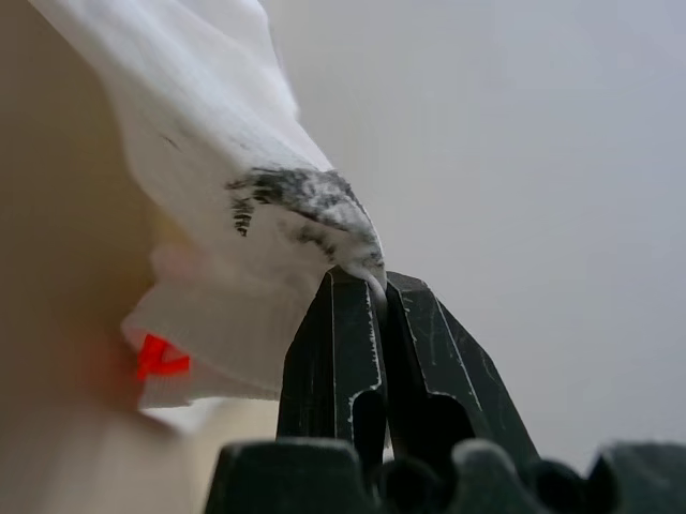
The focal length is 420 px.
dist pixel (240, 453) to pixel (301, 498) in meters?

0.009

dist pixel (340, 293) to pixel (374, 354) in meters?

0.013

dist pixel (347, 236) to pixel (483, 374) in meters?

0.031

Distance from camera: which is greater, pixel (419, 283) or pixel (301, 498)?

pixel (419, 283)

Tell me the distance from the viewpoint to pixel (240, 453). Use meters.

0.049

